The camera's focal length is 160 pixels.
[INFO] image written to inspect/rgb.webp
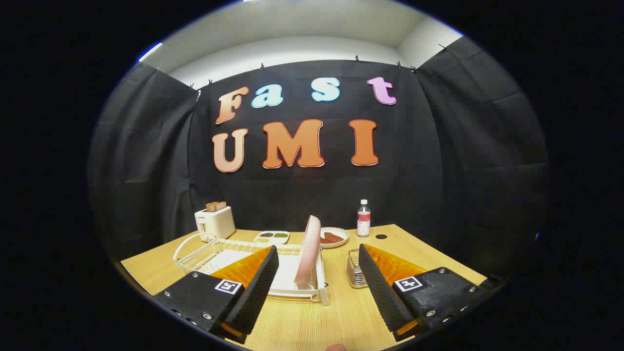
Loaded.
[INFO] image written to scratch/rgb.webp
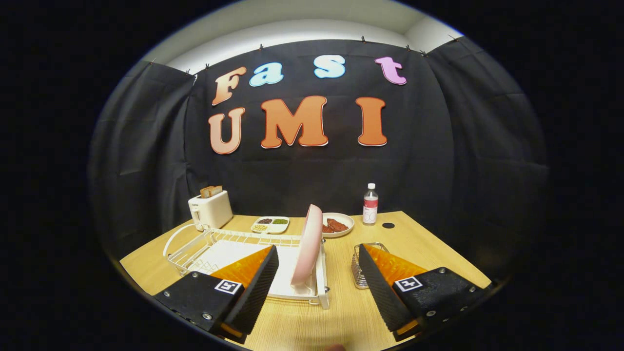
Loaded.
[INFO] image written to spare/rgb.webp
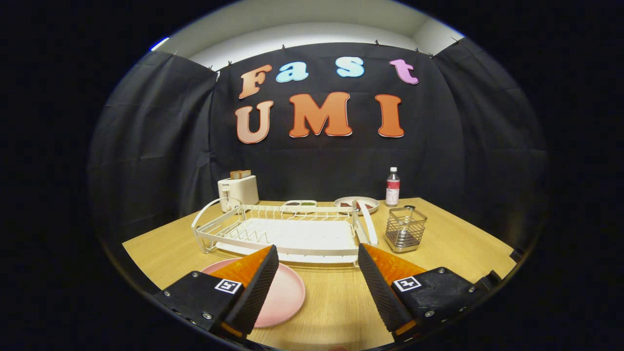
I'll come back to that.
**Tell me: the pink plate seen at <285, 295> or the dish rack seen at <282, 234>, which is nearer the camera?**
pink plate

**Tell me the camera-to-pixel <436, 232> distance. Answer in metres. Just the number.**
0.339

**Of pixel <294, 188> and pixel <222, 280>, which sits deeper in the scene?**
pixel <294, 188>

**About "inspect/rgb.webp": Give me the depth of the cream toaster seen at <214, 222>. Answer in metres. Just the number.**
0.565

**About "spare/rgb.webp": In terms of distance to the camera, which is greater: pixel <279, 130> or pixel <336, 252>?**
pixel <279, 130>

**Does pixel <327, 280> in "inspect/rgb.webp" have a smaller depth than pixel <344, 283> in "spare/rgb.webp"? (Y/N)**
N.

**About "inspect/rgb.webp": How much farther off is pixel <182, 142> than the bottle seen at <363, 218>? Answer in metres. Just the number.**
0.201

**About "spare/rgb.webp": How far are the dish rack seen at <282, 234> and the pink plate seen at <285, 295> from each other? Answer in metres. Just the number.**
0.247

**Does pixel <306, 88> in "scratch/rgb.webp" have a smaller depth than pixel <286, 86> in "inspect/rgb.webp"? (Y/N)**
Y.

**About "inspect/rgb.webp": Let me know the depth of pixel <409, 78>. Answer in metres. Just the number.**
0.755

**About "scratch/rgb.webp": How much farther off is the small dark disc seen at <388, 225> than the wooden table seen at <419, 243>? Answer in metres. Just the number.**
0.180

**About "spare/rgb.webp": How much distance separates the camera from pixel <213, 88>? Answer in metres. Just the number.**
0.886

